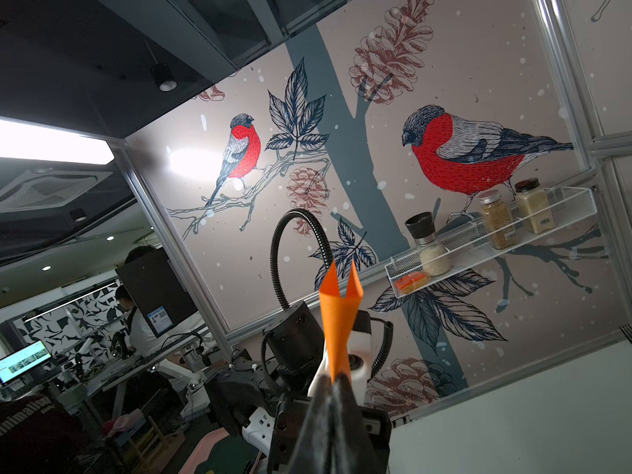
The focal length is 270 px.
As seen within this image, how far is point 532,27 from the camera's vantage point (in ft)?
1.862

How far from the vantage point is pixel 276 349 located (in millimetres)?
296

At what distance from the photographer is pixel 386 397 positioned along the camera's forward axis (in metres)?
0.769

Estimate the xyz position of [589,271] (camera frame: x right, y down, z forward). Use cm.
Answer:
(69.9, 8.2, 64.1)

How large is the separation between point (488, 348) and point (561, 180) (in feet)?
1.445

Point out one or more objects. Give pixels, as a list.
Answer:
- paper (338, 316)

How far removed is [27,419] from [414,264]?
2648 millimetres

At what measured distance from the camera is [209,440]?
101.5cm

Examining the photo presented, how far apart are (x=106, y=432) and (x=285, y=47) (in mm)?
3521

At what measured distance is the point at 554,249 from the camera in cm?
64.4

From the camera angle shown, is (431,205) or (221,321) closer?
(431,205)

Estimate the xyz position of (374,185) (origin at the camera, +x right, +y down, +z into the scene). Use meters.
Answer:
(0.151, -0.124, 0.670)

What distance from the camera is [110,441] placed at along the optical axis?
8.524 ft

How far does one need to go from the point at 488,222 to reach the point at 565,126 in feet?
1.006

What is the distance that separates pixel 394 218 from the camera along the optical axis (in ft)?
2.227

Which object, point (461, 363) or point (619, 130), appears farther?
point (461, 363)

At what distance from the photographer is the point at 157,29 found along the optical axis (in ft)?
7.370

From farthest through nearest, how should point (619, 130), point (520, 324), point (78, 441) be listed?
point (78, 441) > point (520, 324) > point (619, 130)
